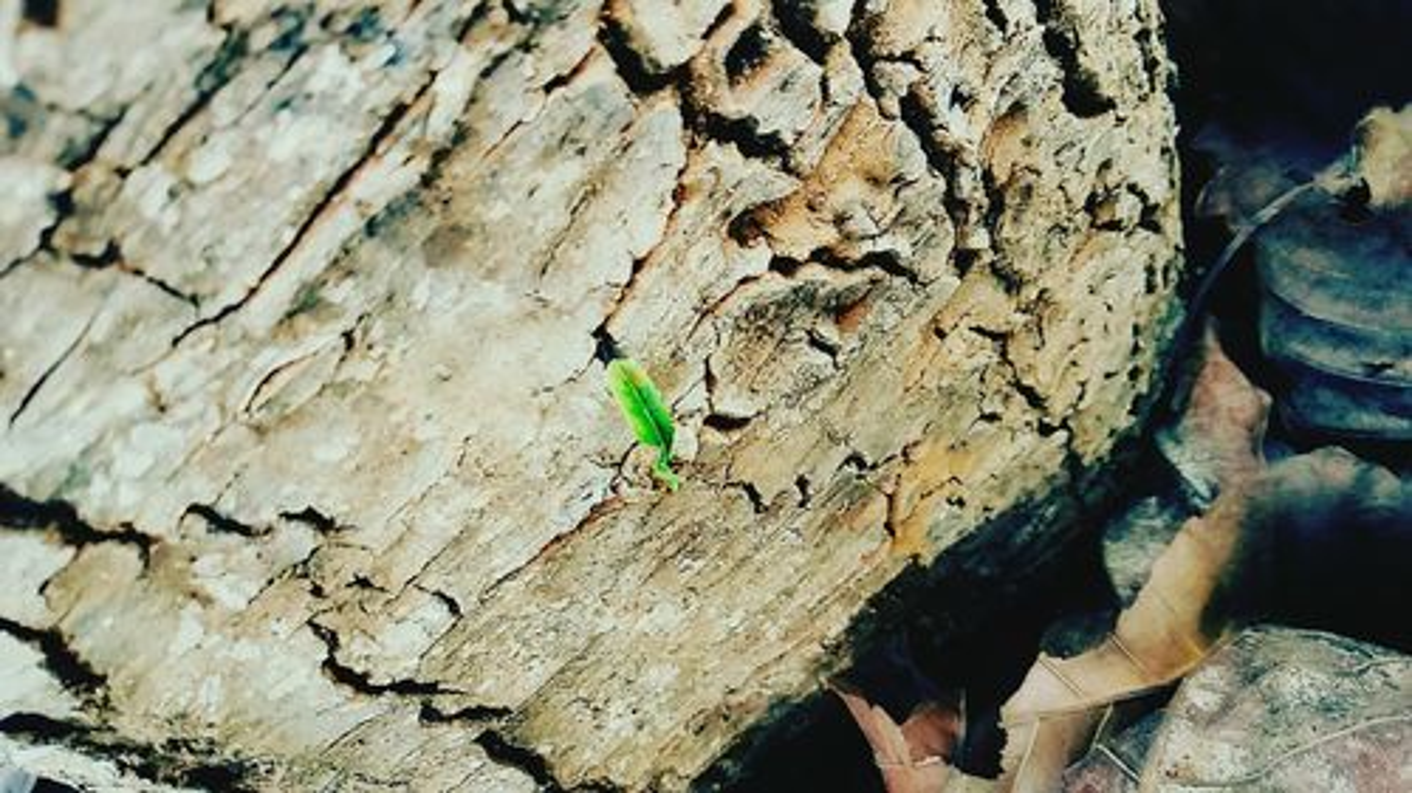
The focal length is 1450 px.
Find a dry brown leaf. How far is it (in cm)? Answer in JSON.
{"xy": [1164, 596], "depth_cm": 25.8}
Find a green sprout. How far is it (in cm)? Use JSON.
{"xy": [645, 413], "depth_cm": 19.4}
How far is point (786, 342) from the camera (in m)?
0.204
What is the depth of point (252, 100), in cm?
15.3
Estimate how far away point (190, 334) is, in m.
0.161
